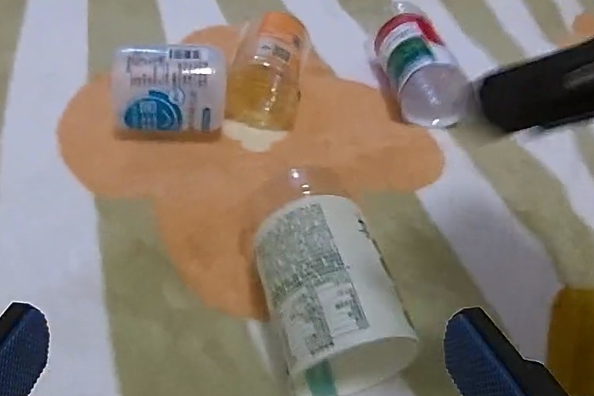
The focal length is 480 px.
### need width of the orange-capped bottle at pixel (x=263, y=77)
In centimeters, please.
5.0 centimeters or so.

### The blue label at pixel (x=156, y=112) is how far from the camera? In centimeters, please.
Maybe 31.1 centimeters.

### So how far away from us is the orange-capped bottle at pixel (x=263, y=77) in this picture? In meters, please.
Roughly 0.328 meters.

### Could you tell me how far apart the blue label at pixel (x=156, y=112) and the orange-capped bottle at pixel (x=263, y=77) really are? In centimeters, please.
roughly 7.8 centimeters

